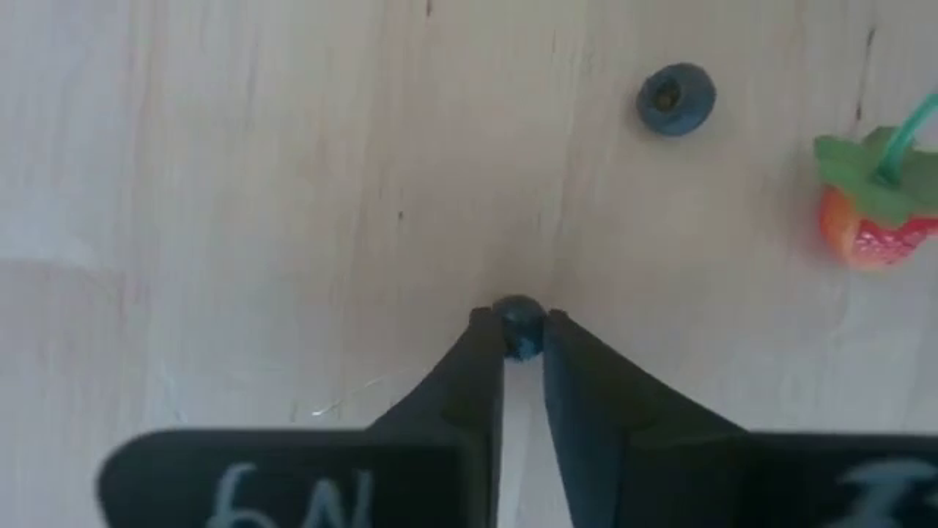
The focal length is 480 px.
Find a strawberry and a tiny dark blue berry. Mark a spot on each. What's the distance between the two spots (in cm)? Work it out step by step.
Strawberry: pixel (875, 220), depth ~ 9.0 cm
Tiny dark blue berry: pixel (516, 321), depth ~ 10.5 cm
Difference in the image plane ~ 7.1 cm
Depth difference = 10.5 - 9.0 = 1.5 cm
Straight-line distance = sqrt(difference in the image plane**2 + depth difference**2) = sqrt(7.1**2 + 1.5**2) = 7.3 cm
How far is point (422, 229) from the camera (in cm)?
10.6
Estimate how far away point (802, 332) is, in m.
0.111
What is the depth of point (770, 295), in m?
0.110
